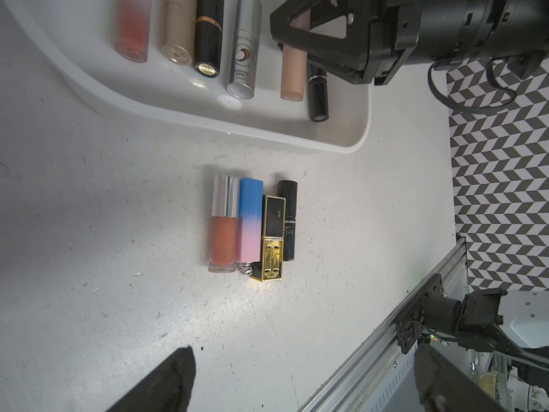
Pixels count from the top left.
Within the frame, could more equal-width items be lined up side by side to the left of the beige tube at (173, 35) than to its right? No
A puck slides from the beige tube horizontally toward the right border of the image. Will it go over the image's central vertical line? Yes
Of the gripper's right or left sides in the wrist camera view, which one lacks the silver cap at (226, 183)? Right
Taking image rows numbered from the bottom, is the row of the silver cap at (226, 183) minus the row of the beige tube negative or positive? Negative
